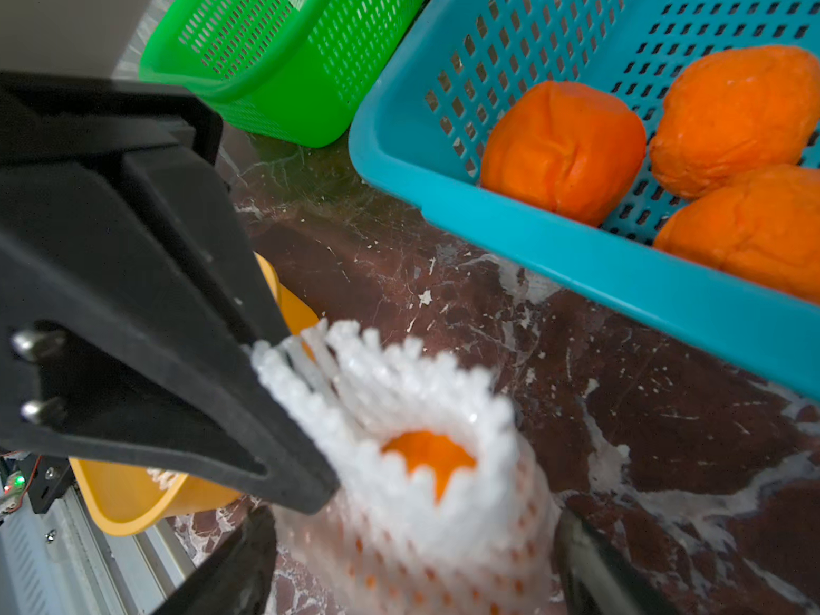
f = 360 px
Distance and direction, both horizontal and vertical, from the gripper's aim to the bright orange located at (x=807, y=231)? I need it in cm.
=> 11.9 cm right, then 6.2 cm up
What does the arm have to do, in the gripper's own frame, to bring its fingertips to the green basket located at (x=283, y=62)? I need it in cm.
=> 9.0 cm left, then 12.5 cm up, then 22.8 cm forward
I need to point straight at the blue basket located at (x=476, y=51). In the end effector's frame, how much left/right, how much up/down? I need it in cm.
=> 3.1 cm right, then 11.9 cm up
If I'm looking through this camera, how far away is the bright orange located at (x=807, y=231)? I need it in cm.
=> around 10.8 cm
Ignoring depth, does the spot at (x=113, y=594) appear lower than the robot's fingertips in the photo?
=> yes
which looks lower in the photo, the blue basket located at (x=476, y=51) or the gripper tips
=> the gripper tips
